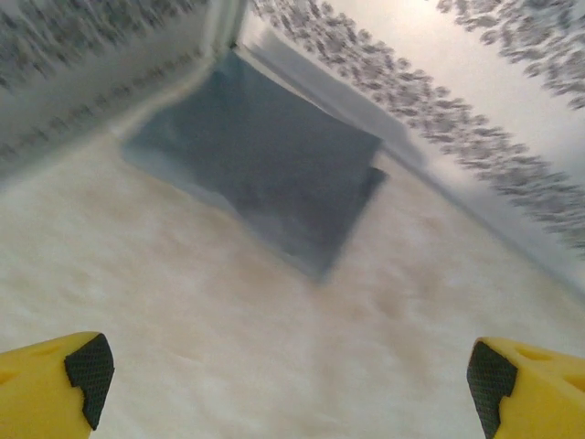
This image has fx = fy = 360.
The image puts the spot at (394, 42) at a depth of 43.9 cm.
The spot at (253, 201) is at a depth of 36.2 cm.
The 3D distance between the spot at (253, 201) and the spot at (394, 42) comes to 27.2 cm.
